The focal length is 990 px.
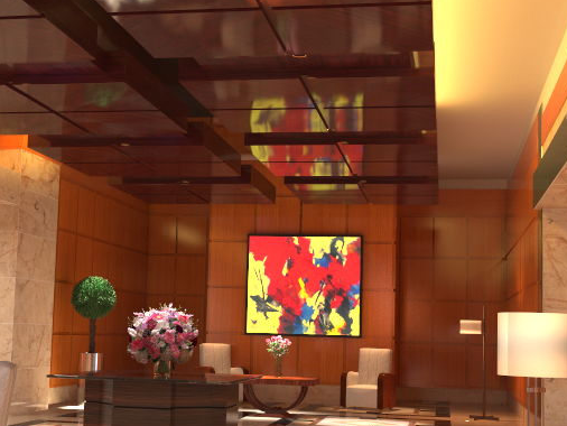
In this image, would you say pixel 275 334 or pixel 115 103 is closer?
pixel 115 103

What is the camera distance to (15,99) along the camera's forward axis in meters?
9.31

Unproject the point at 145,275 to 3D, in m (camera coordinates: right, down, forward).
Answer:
(-2.74, 1.23, 19.58)

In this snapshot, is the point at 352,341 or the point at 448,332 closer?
the point at 352,341

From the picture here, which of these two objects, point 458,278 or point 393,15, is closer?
point 393,15

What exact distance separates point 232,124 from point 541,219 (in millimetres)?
4096

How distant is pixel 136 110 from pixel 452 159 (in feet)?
27.6

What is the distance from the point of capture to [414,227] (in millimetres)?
18993

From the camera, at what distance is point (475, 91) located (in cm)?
1229

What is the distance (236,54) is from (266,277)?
9657 mm

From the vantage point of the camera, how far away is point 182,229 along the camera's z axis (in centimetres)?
1971

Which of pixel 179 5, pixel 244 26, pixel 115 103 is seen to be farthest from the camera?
pixel 115 103

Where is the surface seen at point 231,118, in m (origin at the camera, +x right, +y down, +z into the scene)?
(-0.52, -0.95, 9.93)

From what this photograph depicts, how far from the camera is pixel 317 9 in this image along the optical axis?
6.58 m

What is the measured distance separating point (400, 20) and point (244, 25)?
1.07 meters

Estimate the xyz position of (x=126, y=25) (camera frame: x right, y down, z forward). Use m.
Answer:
(-1.11, -1.32, 6.99)

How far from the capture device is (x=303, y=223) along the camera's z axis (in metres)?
17.1

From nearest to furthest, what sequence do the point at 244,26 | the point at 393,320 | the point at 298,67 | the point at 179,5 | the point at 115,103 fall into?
the point at 179,5, the point at 244,26, the point at 298,67, the point at 115,103, the point at 393,320

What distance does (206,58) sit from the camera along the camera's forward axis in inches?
321

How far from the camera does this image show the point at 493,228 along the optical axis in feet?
61.6

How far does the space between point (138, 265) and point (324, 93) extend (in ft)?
36.0

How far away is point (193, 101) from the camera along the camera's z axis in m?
13.1

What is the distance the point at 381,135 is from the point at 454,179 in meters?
8.26
